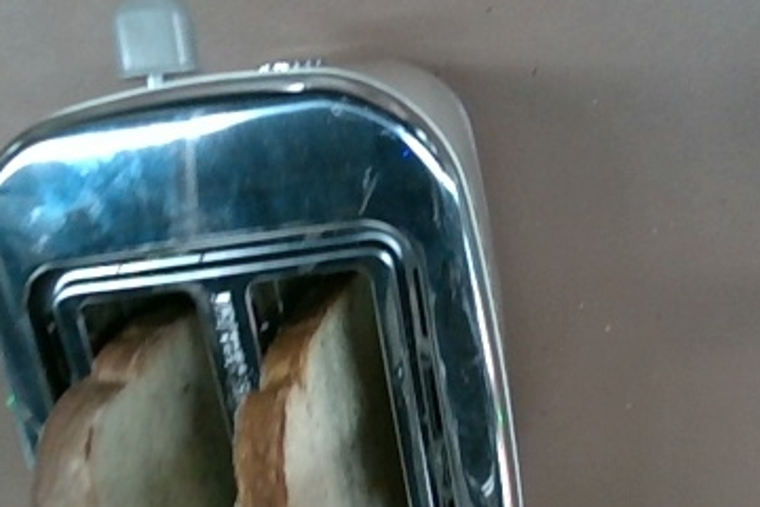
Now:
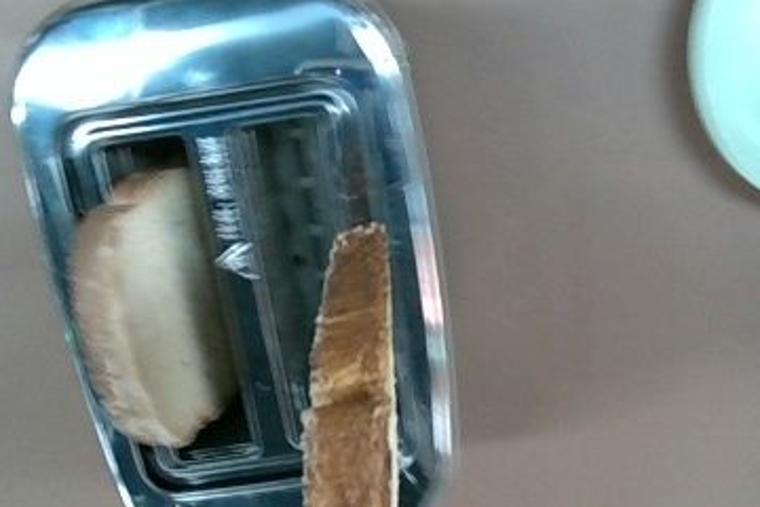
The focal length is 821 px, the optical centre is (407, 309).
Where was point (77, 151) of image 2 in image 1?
[55, 306]
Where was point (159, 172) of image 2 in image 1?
[161, 327]
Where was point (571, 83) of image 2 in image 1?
[686, 165]
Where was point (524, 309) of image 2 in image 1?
[620, 428]
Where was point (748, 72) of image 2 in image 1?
out of view
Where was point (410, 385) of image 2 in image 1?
out of view
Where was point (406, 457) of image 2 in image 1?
out of view
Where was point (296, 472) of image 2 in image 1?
out of view
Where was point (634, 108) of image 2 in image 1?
out of view
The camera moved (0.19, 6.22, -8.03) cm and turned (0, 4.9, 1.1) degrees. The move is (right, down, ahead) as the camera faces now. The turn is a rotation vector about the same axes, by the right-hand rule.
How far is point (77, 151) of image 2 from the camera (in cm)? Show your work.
In image 1: (55, 306)
Lens distortion: small
Corrected for the turn = (55, 306) rotated by (0, -4.9, -1.1) degrees = (-31, 314)
Parallax in y = 314 − 151 = 163 px
Pixels from centre = 314 − 309 = 5 px
Depth = (focal length × move down − pixels from centre × move ahead) ÷ parallax = (821 × 6.22 − 5 × (-8.03)) ÷ 163 = (5106.62 − (-40.15)) ÷ 163 = 5146.77 ÷ 163 = 31.6 cm
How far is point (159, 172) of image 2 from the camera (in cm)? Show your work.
In image 1: (161, 327)
Lens distortion: small
Corrected for the turn = (161, 327) rotated by (0, -4.9, -1.1) degrees = (83, 333)
Parallax in y = 333 − 172 = 161 px
Pixels from centre = 333 − 309 = 24 px
Depth = (focal length × move down − pixels from centre × move ahead) ÷ parallax = (821 × 6.22 − 24 × (-8.03)) ÷ 161 = (5106.62 − (-192.72)) ÷ 161 = 5299.34 ÷ 161 = 32.9 cm
